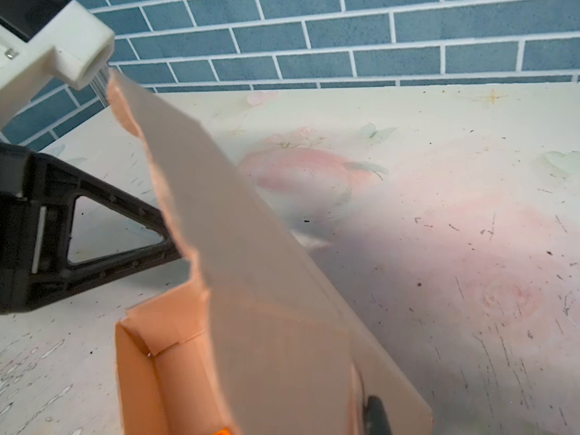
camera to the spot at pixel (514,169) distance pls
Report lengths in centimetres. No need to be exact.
29 centimetres
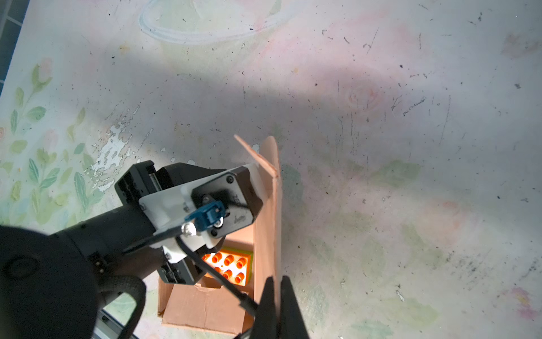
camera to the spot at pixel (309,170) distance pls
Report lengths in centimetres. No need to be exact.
24 centimetres
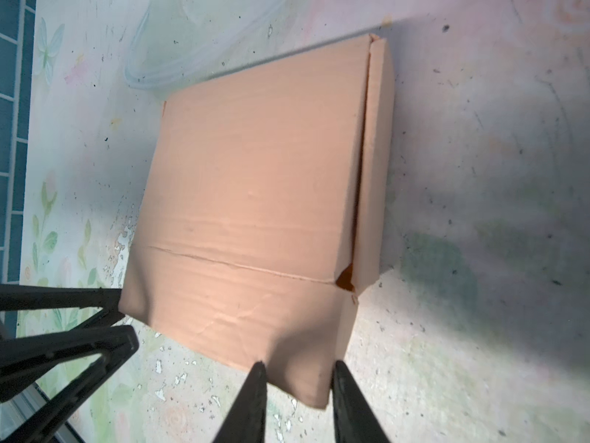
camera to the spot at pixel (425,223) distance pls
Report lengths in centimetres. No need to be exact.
13 centimetres
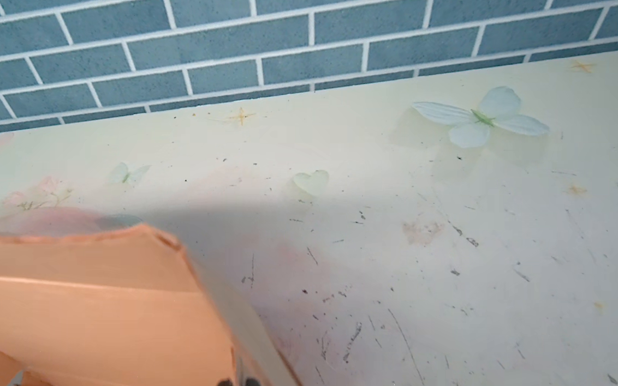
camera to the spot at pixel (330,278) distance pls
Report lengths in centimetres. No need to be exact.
29 centimetres
